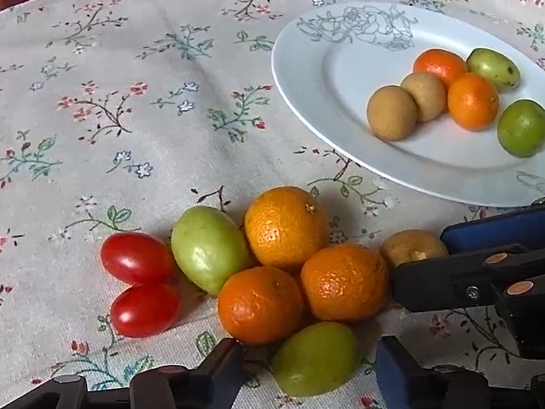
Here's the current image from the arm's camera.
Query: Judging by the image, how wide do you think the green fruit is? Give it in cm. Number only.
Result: 3.1
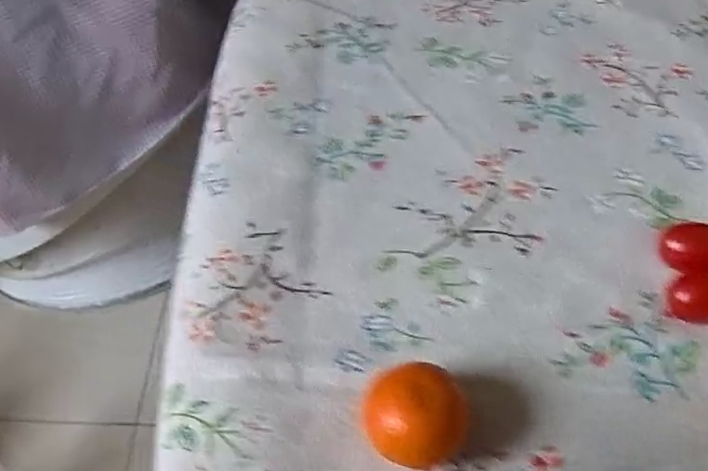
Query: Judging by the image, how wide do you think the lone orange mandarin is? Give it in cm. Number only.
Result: 3.3
